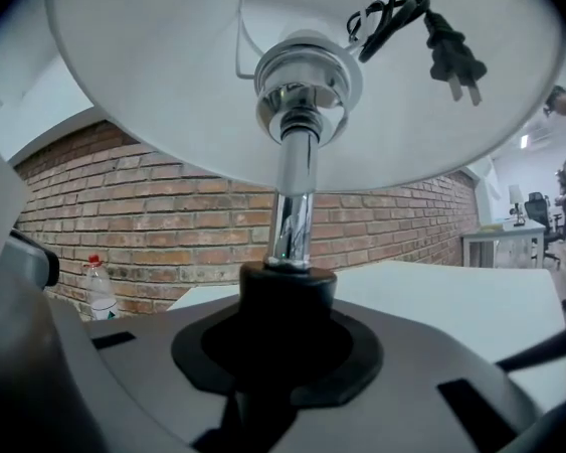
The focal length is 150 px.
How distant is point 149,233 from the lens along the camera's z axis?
41.9 centimetres

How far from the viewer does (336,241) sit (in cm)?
57.2

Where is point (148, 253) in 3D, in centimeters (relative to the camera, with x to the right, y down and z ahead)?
(-45.4, 9.3, 41.2)

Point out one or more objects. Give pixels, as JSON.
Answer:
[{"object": "plug", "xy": [450, 56]}, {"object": "black collar", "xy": [286, 289]}, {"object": "shade", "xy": [145, 86]}]

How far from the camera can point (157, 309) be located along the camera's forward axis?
40.2 cm

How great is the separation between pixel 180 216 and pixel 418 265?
870 millimetres

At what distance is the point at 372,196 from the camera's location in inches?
25.18

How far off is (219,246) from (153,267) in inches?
9.76

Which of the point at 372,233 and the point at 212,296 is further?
the point at 372,233

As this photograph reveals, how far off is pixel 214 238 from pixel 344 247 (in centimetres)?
48.2

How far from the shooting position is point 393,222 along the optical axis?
66.1 centimetres

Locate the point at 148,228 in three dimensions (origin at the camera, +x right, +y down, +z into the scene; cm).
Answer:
(-45.8, 0.9, 41.9)

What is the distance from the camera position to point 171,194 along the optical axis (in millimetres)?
447

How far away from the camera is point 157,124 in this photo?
9.9 cm

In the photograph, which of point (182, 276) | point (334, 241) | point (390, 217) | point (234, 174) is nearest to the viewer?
point (234, 174)

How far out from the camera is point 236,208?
0.497m

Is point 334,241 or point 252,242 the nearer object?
point 252,242

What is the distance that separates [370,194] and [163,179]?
2.802 feet
